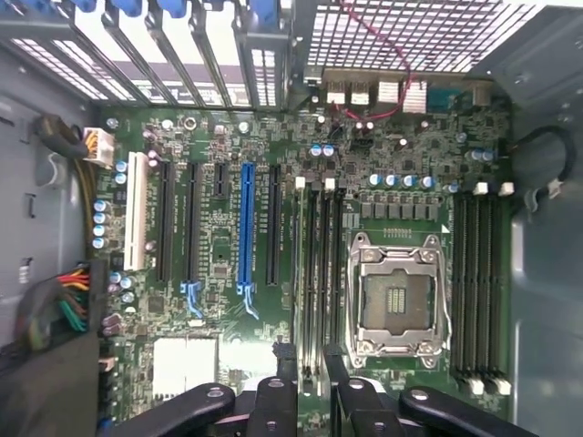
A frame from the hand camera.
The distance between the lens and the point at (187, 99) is 26 centimetres.
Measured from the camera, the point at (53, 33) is 17 centimetres away.
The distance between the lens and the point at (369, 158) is 28 centimetres.
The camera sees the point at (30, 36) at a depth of 18 centimetres.
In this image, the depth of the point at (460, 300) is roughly 28 centimetres.
